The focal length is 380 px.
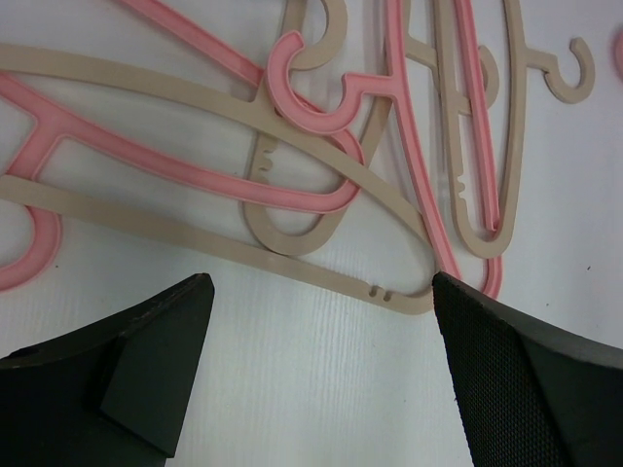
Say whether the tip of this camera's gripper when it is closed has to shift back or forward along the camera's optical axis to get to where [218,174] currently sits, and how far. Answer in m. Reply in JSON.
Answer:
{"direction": "forward", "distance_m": 0.129}

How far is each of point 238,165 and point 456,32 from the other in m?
0.259

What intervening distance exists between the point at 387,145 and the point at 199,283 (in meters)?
0.250

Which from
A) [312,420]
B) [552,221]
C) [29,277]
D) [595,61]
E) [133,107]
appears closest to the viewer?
[29,277]

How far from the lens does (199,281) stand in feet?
0.450

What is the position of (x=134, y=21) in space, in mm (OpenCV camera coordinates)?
(-129, -151, 267)

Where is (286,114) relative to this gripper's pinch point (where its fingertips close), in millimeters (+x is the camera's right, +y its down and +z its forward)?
(-22, -103, 117)

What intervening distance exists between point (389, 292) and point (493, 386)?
0.786 ft

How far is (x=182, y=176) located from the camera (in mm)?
272

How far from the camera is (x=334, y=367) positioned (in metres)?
0.316

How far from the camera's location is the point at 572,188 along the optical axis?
0.425 m

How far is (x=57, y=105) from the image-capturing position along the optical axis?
247 mm

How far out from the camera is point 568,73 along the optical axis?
42.9cm

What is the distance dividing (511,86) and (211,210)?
333mm

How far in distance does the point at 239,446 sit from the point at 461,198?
0.280m

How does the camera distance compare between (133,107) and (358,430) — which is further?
(358,430)

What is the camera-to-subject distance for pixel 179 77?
278 mm

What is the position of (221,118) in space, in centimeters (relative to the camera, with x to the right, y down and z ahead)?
(-7.2, -8.8, 28.8)

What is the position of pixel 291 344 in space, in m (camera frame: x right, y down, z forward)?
(-0.020, 0.088, 0.304)

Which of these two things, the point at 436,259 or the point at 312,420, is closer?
the point at 312,420

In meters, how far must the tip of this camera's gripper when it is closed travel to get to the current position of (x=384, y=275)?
0.195

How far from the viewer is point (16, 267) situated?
23.9cm

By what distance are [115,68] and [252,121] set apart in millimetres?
96

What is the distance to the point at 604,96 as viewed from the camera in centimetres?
44.9

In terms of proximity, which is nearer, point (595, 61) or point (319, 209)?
point (319, 209)

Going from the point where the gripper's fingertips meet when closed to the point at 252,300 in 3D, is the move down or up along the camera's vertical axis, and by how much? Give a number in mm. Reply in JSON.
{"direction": "down", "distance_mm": 32}

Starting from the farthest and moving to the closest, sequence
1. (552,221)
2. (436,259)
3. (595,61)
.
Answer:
(595,61) > (552,221) > (436,259)
